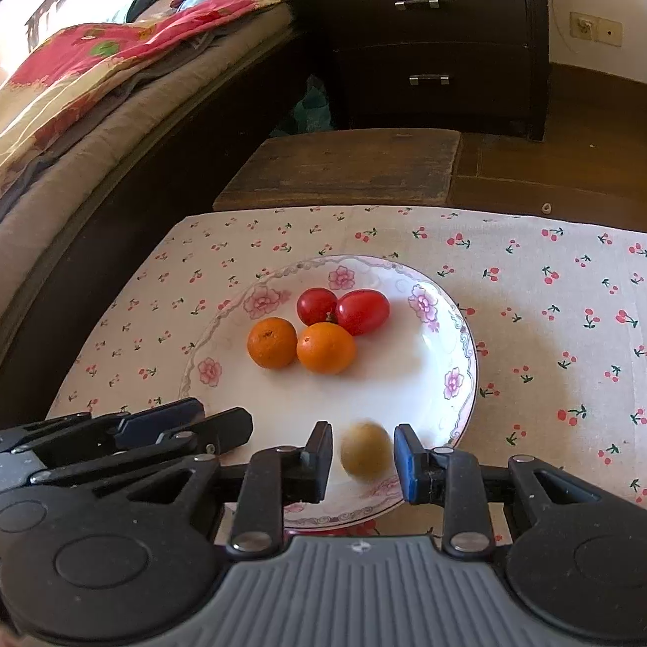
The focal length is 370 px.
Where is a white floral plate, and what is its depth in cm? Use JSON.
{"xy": [413, 372], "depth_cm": 22.8}
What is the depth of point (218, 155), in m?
0.520
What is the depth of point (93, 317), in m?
0.352
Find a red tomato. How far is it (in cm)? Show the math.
Pixel: (363, 311)
Edge pixels: (336, 312), (388, 312)
Apparent size = 388 - 336 = 52 px
Real size ≈ 3.3 cm
Depth = focal length * real size / apparent size = 370 * 3.3 / 52 = 23.5 cm
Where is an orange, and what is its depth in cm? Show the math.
Pixel: (325, 349)
Edge pixels: (297, 343), (355, 353)
Apparent size = sqrt((355 - 297)^2 + (353 - 343)^2) = 59 px
Real size ≈ 3.6 cm
Depth = focal length * real size / apparent size = 370 * 3.6 / 59 = 22.6 cm
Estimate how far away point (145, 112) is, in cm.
35.8
